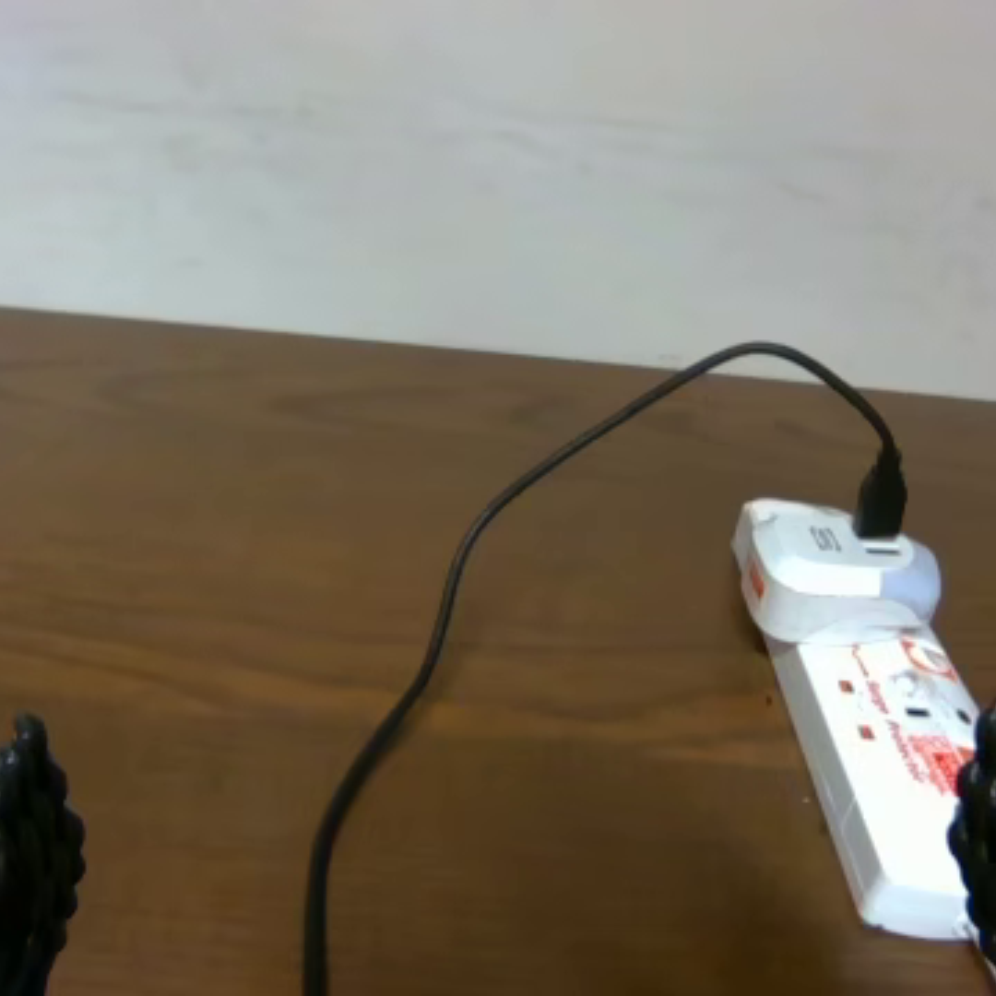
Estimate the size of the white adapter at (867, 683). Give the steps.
Real size: about 15.7 cm
Edges: (820, 506), (937, 939)
Size in the image = sqrt((937 - 820)^2 + (939 - 506)^2) = 449 px
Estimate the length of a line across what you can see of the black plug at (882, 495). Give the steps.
Real size: about 3.5 cm
Edges: (875, 537), (890, 450)
Size in the image = sqrt((890 - 875)^2 + (537 - 450)^2) = 88 px
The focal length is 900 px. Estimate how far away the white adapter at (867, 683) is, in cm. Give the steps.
Distance from the camera = focal length * real size / size in the image = 900 * 15.7 / 449 = 31.5 cm
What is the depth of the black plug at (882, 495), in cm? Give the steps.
Distance from the camera = focal length * real size / size in the image = 900 * 3.5 / 88 = 35.8 cm
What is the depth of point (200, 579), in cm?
38.3
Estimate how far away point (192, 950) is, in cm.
24.5
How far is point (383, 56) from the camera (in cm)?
52.3
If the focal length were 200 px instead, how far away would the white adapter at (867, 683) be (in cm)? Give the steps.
Distance from the camera = focal length * real size / size in the image = 200 * 15.7 / 449 = 7.0 cm
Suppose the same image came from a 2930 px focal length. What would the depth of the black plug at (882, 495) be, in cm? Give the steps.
Distance from the camera = focal length * real size / size in the image = 2930 * 3.5 / 88 = 116.5 cm
